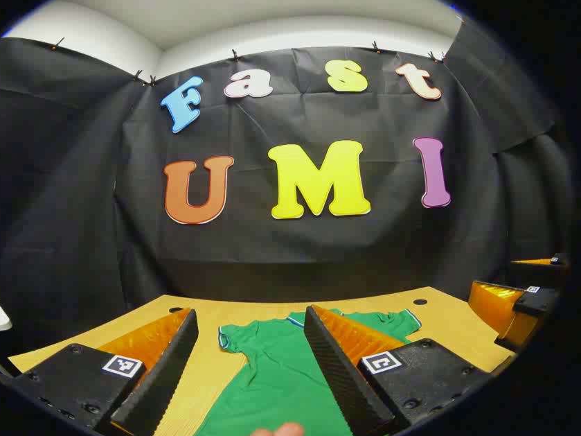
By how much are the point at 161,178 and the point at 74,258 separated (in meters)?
0.507

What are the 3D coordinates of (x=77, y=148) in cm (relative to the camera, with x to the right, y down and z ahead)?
(-80.6, -32.1, 51.5)

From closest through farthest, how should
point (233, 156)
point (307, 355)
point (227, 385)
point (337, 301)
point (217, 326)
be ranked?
point (227, 385), point (307, 355), point (217, 326), point (337, 301), point (233, 156)

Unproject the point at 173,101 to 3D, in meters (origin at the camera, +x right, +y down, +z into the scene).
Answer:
(-0.513, -0.623, 0.788)

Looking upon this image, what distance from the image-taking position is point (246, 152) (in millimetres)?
775

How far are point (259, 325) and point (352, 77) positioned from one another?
3.611 ft

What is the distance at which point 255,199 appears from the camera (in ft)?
2.467

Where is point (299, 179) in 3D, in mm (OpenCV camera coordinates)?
(33, -146, 740)

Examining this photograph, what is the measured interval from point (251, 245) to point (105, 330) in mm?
551

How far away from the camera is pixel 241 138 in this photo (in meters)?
0.779

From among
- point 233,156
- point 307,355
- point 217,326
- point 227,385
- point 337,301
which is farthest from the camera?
point 233,156

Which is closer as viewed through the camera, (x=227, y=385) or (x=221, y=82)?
(x=227, y=385)

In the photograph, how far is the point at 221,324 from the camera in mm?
516

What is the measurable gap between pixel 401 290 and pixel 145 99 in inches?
58.20

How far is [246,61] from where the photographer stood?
0.800 metres

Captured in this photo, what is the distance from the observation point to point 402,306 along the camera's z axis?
567 millimetres

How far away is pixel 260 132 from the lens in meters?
0.768

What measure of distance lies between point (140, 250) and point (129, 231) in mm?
104

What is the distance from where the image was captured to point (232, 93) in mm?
787

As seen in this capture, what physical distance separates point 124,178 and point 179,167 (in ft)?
0.870

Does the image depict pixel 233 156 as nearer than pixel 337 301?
No

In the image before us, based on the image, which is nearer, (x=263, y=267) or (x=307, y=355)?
(x=307, y=355)

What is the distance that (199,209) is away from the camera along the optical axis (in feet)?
2.477
